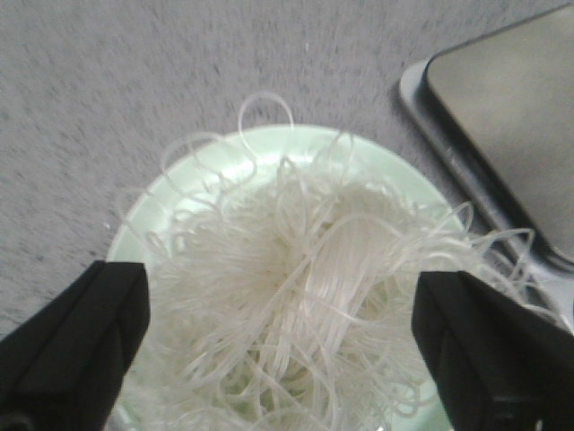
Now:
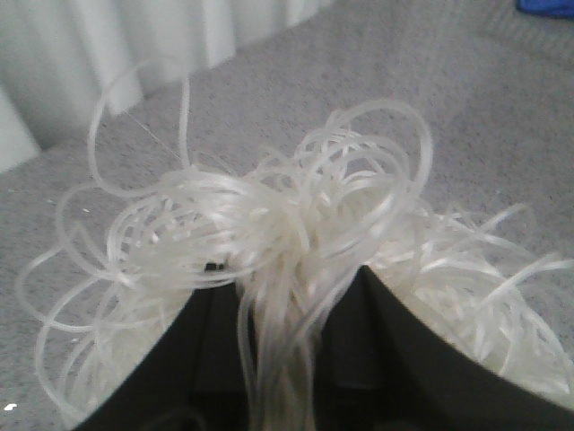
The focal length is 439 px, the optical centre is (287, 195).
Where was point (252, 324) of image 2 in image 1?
on the gripper
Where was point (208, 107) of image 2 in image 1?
out of view
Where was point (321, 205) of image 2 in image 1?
moved
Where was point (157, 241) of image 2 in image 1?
moved
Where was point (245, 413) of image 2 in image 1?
on the gripper
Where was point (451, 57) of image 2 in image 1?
out of view
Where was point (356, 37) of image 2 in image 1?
out of view
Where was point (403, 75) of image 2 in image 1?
out of view
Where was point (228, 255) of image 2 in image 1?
moved
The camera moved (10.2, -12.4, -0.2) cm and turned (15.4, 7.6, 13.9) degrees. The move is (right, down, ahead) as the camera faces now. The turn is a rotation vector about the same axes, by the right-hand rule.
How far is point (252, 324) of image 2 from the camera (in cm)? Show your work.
Same point in image 1: it moves with the camera, so can't triangulate
Estimated depth ≈ 9.5 cm
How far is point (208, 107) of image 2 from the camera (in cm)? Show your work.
Same point in image 1: out of view, so can't triangulate
Estimated depth ≈ 49.4 cm
